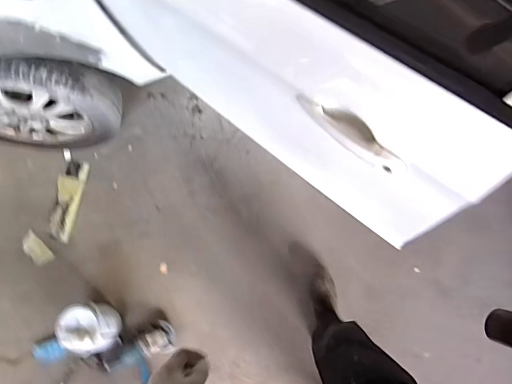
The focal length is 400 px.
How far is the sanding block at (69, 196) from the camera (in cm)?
149.0
